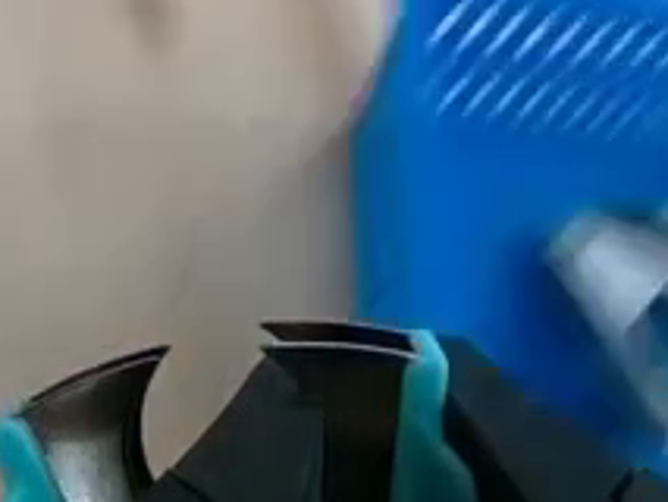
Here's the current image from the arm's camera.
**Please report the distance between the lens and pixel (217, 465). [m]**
0.079

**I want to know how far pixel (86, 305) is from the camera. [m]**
0.208

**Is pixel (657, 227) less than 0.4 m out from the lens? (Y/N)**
Y

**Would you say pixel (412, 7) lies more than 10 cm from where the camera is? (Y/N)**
Y

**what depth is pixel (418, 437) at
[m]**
0.088

